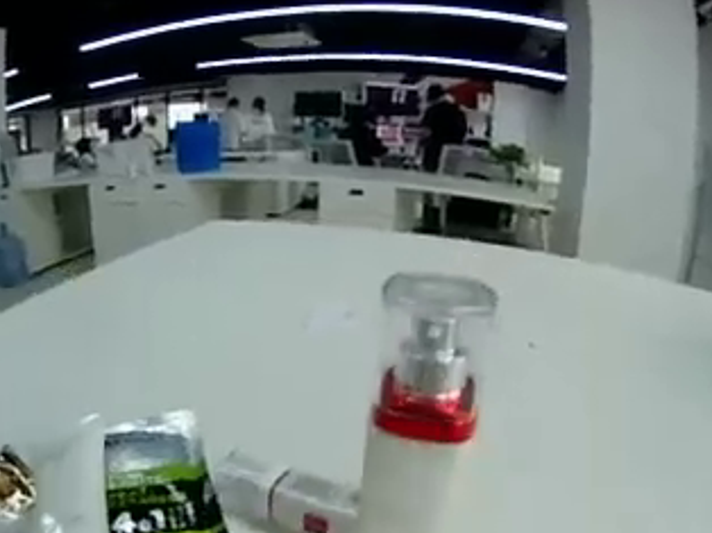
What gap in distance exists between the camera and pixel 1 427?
301 mm

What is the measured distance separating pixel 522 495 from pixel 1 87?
17.275 feet

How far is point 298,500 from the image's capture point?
0.771 feet

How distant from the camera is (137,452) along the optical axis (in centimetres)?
29.2

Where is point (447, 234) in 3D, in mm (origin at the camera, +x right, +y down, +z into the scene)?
(612, -224, 3145)

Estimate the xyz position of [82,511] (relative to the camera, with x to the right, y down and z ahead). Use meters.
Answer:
(-0.147, 0.129, 0.201)

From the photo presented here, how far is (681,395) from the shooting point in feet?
1.434

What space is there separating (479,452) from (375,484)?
0.197m

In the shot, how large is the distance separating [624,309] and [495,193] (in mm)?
1876

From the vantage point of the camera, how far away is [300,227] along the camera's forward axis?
1.118 meters

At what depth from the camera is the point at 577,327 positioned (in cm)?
60.9

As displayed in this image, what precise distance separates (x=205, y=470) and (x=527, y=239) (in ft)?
9.670

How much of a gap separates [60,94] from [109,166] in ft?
9.870

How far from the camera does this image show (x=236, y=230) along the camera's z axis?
1083mm

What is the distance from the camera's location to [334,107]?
5.335 m

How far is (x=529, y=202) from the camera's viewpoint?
2.351 m

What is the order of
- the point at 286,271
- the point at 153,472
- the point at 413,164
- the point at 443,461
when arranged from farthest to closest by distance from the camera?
the point at 413,164, the point at 286,271, the point at 153,472, the point at 443,461

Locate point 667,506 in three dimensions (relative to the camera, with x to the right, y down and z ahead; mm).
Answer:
(244, 159, 267)

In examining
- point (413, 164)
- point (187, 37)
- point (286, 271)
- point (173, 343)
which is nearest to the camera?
point (173, 343)

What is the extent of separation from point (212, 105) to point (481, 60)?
3305 millimetres

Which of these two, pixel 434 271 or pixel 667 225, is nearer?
pixel 434 271

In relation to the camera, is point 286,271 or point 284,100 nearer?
point 286,271

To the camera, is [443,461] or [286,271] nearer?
[443,461]
